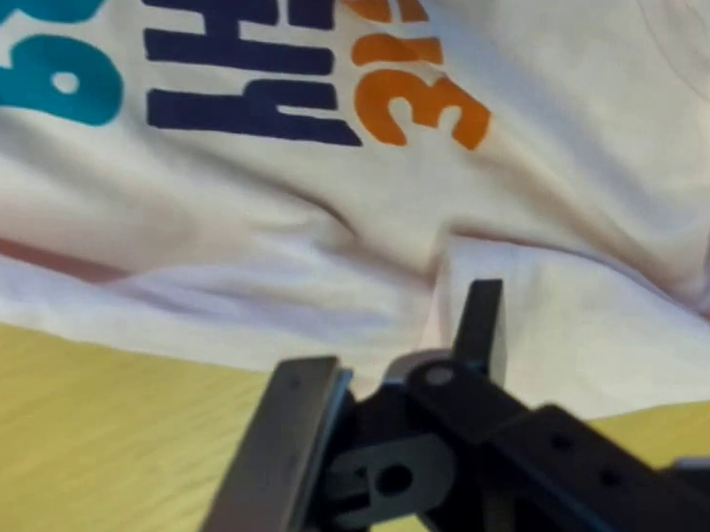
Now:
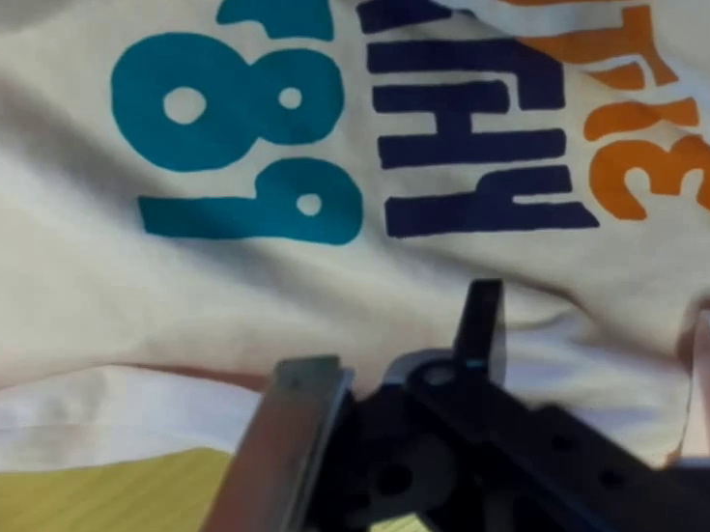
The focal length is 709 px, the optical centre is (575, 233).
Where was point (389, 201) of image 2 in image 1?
[152, 92]
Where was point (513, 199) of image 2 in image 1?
[278, 108]
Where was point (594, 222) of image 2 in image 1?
[357, 141]
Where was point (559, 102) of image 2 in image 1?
[328, 24]
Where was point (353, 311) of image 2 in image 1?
[109, 191]
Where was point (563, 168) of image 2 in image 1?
[329, 86]
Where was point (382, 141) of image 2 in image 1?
[147, 33]
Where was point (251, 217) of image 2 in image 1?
[5, 86]
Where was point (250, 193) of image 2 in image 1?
[5, 62]
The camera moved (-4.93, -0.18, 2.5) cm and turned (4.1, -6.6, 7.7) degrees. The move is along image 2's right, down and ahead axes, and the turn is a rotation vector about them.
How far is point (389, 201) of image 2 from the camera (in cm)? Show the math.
In image 1: (152, 92)
Lens distortion: small
Corrected for the turn = (152, 92) rotated by (-4.1, 6.6, -7.7) degrees = (248, 199)
Shift in x = 248 − 389 = -141 px
Pixels from centre = 248 − 575 = -327 px
Depth = (focal length × move right − pixels from centre × move ahead) / shift = (709 × (-4.93) − (-327) × 2.5) / (-141) = (-3495.37 − (-817.5)) / (-141) = -2677.87 / (-141) = 19.0 cm
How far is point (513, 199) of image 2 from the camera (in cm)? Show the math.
In image 1: (278, 108)
Lens distortion: small
Corrected for the turn = (278, 108) rotated by (-4.1, 6.6, -7.7) degrees = (362, 197)
Shift in x = 362 − 513 = -151 px
Pixels from centre = 362 − 575 = -213 px
Depth = (focal length × move right − pixels from centre × move ahead) / shift = (709 × (-4.93) − (-213) × 2.5) / (-151) = (-3495.37 − (-532.5)) / (-151) = -2962.87 / (-151) = 19.6 cm
